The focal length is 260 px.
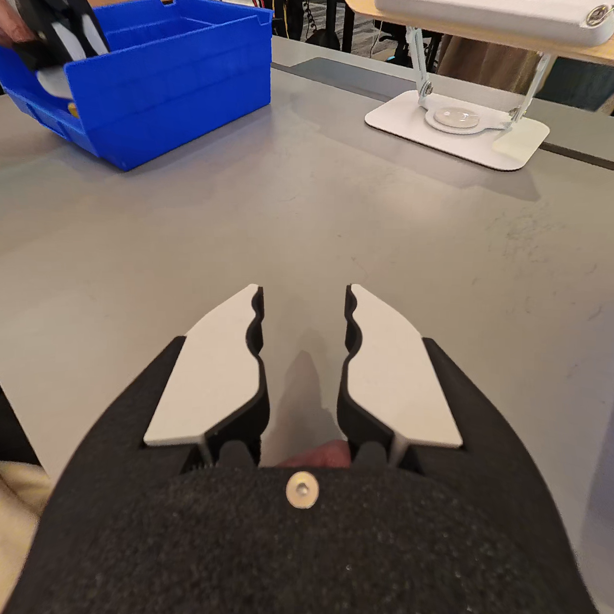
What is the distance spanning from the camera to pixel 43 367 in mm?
183

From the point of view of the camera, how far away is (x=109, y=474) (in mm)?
55

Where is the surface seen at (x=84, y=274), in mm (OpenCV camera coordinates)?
(-193, -28, 230)

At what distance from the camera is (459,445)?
0.200 ft

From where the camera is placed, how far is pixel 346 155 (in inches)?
13.58

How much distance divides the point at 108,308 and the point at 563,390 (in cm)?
33.4

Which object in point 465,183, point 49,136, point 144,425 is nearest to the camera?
point 144,425

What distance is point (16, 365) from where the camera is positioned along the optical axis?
0.184 m

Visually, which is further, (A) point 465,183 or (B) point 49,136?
(B) point 49,136

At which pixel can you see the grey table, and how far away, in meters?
[331, 213], 0.278 meters

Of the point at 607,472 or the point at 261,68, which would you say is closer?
the point at 607,472

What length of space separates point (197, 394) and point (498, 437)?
7.5 cm

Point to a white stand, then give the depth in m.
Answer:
(458,131), 0.363 m

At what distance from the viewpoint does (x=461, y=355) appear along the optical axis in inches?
7.45

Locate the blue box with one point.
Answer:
(168, 94)

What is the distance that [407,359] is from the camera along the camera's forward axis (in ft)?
0.274

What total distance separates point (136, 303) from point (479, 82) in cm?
159.1

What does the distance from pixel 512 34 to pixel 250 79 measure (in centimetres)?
31.2

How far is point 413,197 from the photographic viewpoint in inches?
11.55

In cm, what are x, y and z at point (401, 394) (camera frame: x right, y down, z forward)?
(2.6, 2.4, 7.2)
